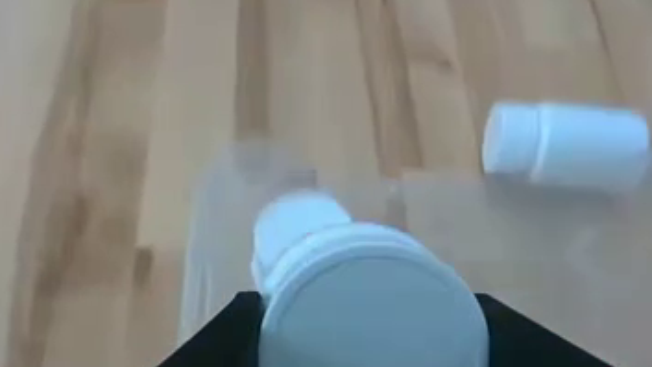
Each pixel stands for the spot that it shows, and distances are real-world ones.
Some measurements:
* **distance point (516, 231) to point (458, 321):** 0.224 meters.
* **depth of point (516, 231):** 0.301 meters.
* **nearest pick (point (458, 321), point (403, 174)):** Point (458, 321).
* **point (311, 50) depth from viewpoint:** 0.363 meters.
